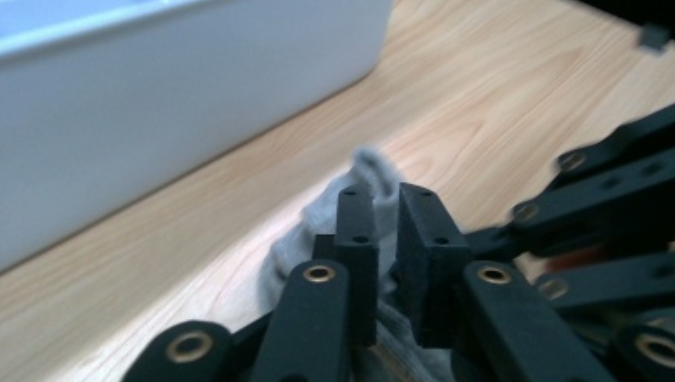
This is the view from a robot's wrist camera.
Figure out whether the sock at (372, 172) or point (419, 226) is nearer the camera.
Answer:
Point (419, 226)
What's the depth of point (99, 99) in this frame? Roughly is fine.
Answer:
12 cm
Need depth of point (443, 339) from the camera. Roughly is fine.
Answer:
8 cm
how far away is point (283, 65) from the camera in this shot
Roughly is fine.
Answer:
17 cm
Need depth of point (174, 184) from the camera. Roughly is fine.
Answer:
17 cm
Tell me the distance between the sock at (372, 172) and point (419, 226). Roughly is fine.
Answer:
8 cm
